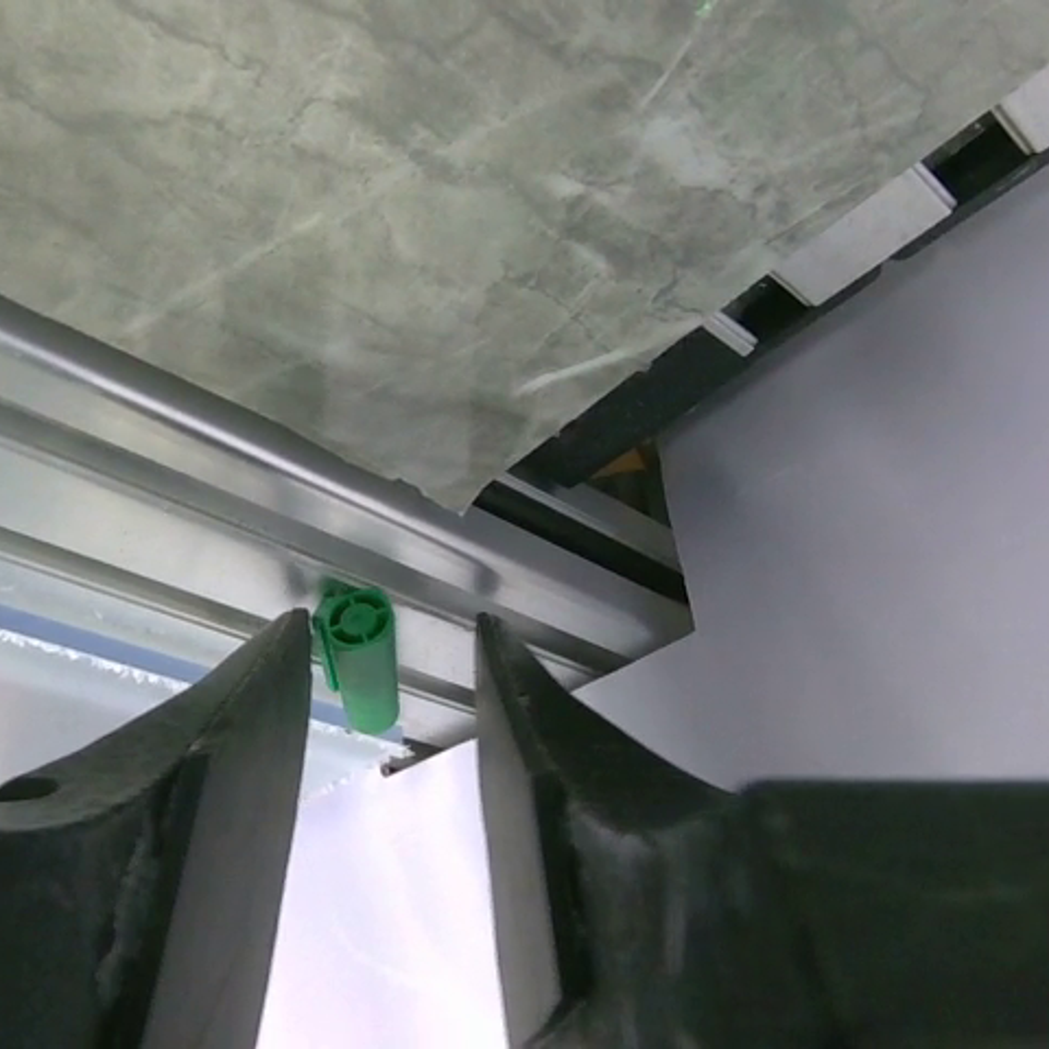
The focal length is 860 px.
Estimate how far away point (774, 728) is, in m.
0.130
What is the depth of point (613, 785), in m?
0.075
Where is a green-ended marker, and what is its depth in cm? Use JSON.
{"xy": [352, 621], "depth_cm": 14.7}
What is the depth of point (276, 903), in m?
0.117
